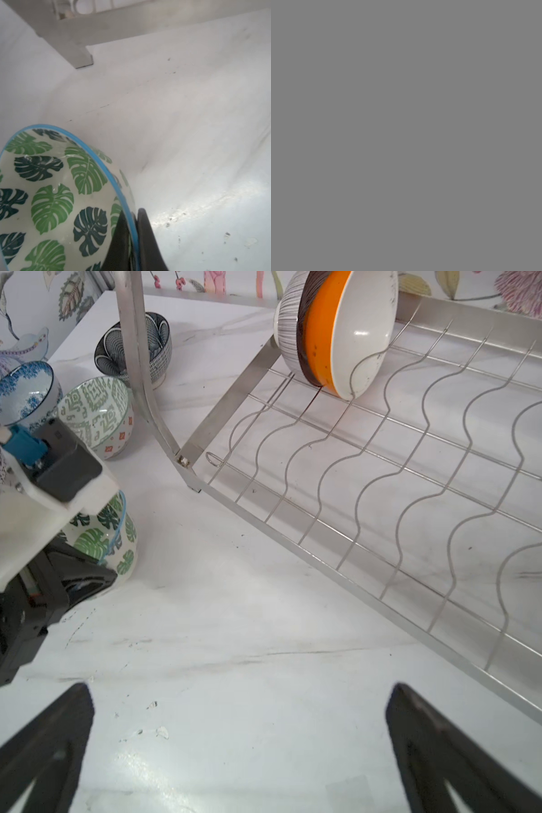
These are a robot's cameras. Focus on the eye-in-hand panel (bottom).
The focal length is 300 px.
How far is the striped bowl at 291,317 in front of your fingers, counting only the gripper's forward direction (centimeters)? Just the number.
27.0
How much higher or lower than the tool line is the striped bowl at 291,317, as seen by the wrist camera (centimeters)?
up 12.4
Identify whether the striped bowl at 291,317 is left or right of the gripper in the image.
right
